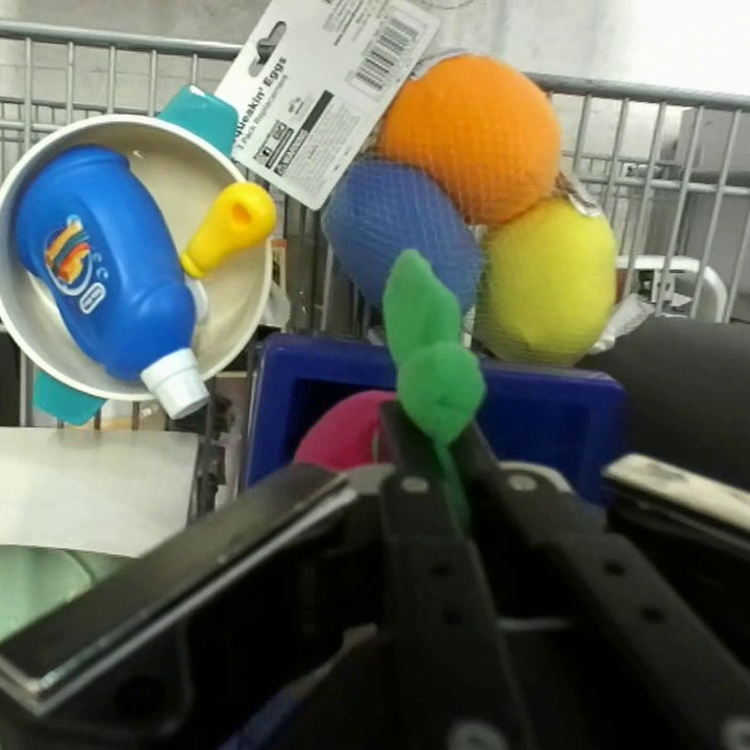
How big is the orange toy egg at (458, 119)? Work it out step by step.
True size ~ 8.2 cm
Endpoints: (408, 81), (550, 190)
Size in pixels = sqrt((550 - 408)**2 + (190 - 81)**2) = 179 px
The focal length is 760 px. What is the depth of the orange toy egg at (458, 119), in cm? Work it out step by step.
Distance from the camera = focal length * true size / size in pixels = 760 * 8.2 / 179 = 34.8 cm
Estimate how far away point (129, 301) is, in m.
0.321
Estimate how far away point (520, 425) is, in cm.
28.9
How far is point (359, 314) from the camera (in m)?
0.386
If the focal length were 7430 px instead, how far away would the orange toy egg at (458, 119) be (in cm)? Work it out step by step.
Distance from the camera = focal length * true size / size in pixels = 7430 * 8.2 / 179 = 340.4 cm
